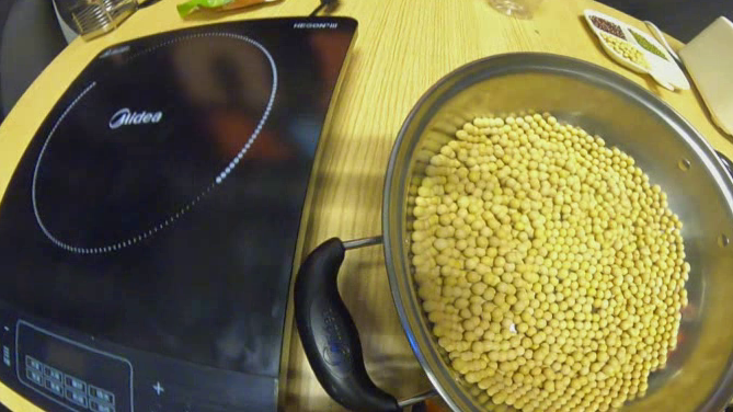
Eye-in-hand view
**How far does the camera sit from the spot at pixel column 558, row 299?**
18 cm.

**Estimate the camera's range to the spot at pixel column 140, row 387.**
12 cm.

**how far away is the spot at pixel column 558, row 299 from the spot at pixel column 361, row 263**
12 cm.

